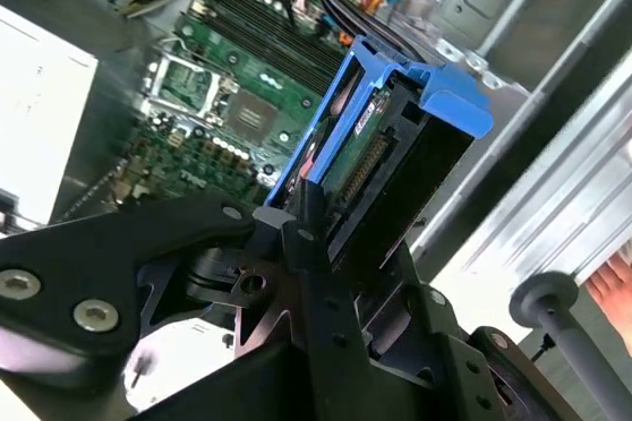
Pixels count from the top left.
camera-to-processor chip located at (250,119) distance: 42 cm
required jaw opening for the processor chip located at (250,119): 4 cm
